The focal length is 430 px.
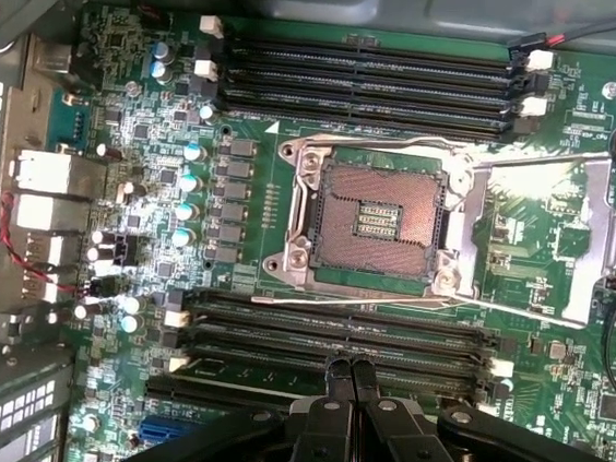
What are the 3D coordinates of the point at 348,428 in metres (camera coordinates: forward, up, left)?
(0.095, -0.045, -0.009)

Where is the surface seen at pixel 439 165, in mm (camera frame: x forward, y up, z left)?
(202, 31, -62)

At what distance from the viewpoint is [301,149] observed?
205mm

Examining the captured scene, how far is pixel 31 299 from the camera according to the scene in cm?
21.0

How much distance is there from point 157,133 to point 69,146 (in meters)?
0.04

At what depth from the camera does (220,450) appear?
8.7 centimetres

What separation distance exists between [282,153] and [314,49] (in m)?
0.05

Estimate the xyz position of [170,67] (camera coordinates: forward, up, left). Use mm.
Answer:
(216, 81, 68)

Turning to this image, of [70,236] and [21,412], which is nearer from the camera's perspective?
[21,412]

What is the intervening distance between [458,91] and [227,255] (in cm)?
13.2

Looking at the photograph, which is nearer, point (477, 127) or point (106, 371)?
point (477, 127)

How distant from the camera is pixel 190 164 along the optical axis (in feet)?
0.71

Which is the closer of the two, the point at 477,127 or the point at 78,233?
the point at 477,127

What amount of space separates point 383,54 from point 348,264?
0.10 meters

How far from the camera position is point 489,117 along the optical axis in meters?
0.20

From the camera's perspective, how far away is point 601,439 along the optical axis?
19.0 centimetres

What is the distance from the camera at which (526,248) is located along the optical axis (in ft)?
0.65

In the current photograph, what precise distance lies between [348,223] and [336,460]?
0.441 feet

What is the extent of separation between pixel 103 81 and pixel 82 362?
0.471 feet

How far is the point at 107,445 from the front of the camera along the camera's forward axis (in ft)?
0.71

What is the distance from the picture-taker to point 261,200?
21.1cm
